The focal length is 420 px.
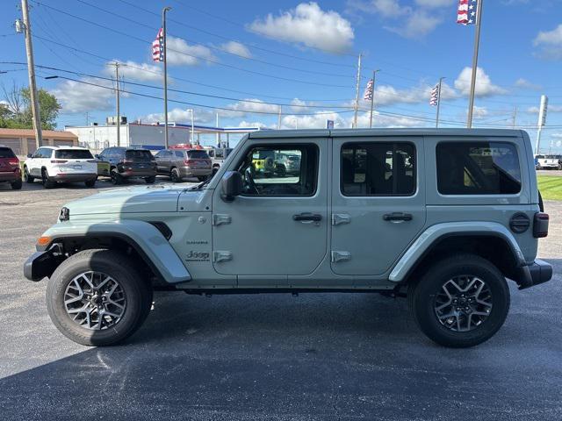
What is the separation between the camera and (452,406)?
294 centimetres

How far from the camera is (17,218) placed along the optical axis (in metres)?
10.4

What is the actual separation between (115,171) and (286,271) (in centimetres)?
1855

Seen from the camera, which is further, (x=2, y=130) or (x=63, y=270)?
(x=2, y=130)

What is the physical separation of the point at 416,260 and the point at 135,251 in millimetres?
2521

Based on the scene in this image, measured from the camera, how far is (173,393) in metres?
3.07

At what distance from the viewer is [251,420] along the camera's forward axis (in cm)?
277

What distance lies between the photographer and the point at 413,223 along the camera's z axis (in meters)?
3.67

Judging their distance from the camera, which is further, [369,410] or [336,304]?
[336,304]

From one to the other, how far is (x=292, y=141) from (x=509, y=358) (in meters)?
2.66

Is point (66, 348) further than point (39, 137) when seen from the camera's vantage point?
No

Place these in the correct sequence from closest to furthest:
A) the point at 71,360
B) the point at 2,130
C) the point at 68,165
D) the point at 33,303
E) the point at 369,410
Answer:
1. the point at 369,410
2. the point at 71,360
3. the point at 33,303
4. the point at 68,165
5. the point at 2,130

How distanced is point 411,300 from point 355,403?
3.95ft

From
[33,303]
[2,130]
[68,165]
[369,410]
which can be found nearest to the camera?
[369,410]

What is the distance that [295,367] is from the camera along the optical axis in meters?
3.44

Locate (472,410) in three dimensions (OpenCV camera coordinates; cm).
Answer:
(132, 138, 290)

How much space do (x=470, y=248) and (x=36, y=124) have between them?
891 inches

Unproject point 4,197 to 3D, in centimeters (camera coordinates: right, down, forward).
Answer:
(-939, -43, 1434)

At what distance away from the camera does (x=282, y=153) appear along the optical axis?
12.7 ft

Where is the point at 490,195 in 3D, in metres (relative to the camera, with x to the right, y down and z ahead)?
(1.84, -0.14, 3.71)

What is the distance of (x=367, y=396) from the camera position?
304 cm

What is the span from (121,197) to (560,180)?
28.8 m

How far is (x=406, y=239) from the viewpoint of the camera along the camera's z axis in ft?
12.1
